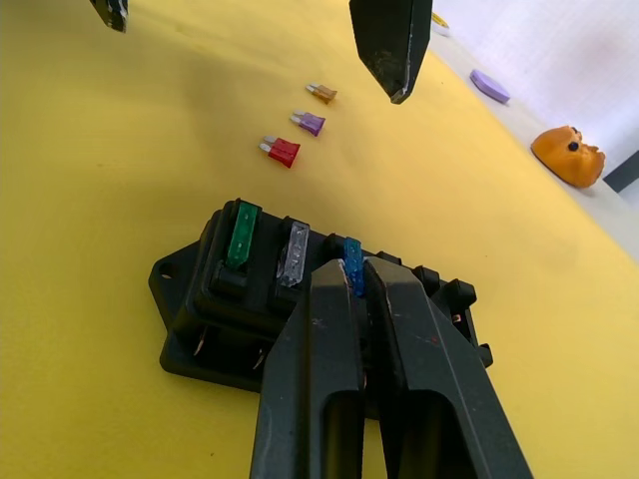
<question>How much distance separates the camera from the point at x=198, y=348?
A. 26 centimeters
B. 17 centimeters
C. 11 centimeters</question>
<answer>C</answer>
<question>I'd like the distance from the camera to the point at x=166, y=343.
A. 11 centimeters
B. 6 centimeters
C. 35 centimeters
D. 20 centimeters</question>
<answer>A</answer>
<question>What's the depth of the point at x=339, y=261 in this frame?
A. 7 centimeters
B. 10 centimeters</question>
<answer>B</answer>
